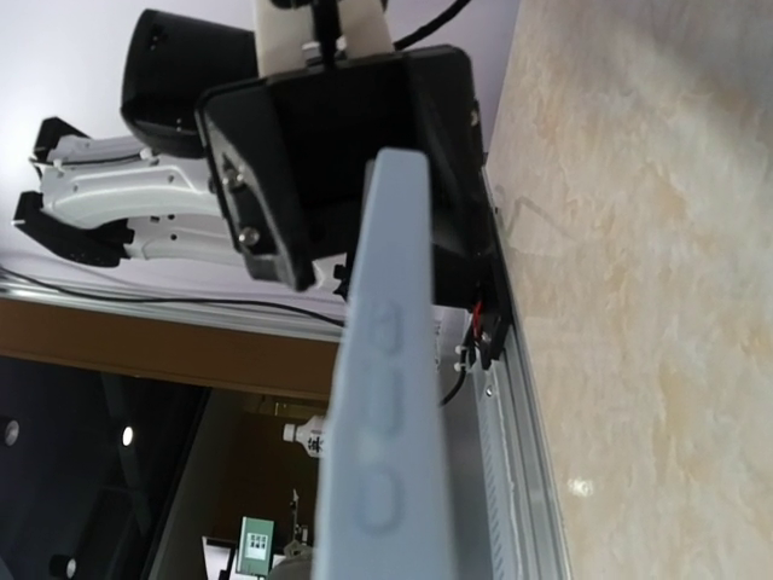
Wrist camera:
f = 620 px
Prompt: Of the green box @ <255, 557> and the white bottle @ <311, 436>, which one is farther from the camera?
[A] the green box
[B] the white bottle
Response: A

